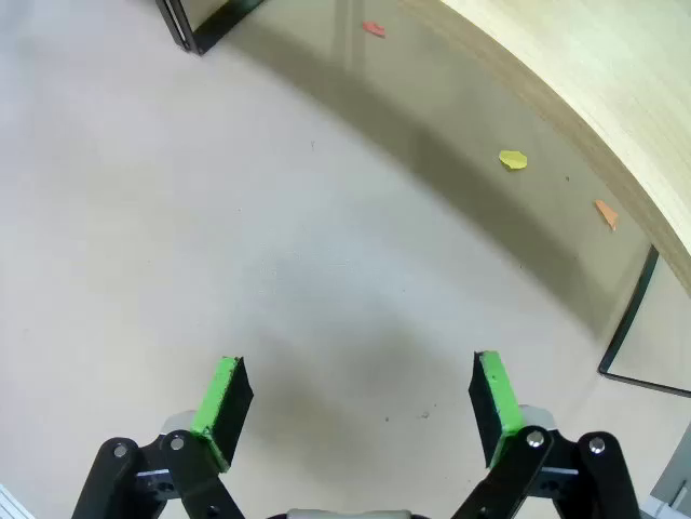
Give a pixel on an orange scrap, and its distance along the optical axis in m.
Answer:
(608, 214), 0.268 m

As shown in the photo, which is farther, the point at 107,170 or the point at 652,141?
the point at 107,170

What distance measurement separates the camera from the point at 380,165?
0.823ft

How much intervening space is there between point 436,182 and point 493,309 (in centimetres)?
9.5

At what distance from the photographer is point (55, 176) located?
227mm

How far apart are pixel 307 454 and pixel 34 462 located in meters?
0.23

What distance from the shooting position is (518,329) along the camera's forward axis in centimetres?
25.4

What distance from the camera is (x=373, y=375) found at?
243 millimetres

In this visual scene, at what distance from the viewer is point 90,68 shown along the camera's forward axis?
234mm

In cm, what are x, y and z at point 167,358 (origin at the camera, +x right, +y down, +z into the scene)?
(-11.4, 5.9, 23.1)

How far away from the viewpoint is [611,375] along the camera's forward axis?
25.9 cm

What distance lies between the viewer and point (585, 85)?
0.315 ft

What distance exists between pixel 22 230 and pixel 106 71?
138 millimetres

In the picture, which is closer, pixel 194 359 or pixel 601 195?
pixel 194 359

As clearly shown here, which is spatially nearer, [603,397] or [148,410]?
[148,410]

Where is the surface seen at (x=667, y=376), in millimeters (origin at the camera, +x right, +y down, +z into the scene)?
(309, 105, 268)

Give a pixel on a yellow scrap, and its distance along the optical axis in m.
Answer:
[513, 159], 0.261 m

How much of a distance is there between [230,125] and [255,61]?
0.05 m

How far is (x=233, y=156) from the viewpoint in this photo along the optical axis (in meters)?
0.24
